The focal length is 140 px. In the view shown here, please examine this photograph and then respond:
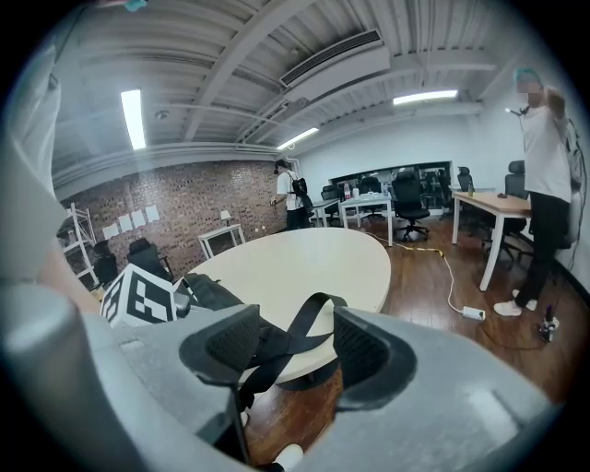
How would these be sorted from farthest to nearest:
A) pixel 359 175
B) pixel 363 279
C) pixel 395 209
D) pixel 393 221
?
pixel 359 175 > pixel 393 221 > pixel 395 209 > pixel 363 279

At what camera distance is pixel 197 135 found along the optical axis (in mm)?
2180

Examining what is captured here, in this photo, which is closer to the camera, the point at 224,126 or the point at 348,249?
the point at 348,249

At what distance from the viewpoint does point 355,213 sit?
444.2 cm

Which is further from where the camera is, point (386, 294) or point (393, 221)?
point (393, 221)

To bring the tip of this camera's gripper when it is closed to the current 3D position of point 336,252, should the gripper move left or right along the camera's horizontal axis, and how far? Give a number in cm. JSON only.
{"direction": "right", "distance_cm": 16.5}

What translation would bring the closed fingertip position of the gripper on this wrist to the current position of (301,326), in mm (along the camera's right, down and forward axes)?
(14, 117, 131)

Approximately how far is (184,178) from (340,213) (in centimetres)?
387.2

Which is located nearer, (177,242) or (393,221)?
(177,242)

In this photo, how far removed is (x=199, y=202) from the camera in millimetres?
2606

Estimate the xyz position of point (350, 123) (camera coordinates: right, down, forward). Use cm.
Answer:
(128.9, -281.6, 271.6)

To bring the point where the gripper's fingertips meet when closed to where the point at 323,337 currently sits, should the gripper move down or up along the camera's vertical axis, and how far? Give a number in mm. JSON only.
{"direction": "down", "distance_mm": 118}

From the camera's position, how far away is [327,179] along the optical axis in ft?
14.378

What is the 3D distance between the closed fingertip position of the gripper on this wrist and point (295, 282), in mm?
326

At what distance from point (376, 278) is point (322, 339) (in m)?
0.221

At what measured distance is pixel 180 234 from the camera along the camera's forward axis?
2.314m

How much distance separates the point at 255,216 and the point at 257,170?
1.387 m

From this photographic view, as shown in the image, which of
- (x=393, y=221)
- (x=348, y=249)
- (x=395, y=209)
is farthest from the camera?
(x=393, y=221)

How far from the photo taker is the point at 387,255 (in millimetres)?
418

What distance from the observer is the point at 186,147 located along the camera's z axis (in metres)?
1.958

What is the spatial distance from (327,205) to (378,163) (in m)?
2.199

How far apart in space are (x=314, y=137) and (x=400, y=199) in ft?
9.268

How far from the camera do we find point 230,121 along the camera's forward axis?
7.151ft

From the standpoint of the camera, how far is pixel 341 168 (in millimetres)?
3963

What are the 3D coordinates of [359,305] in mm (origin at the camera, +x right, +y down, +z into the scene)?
(133, 147, 268)

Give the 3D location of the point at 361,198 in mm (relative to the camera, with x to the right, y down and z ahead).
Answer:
(1054, -646, 2137)

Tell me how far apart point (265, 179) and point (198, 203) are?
2116 mm
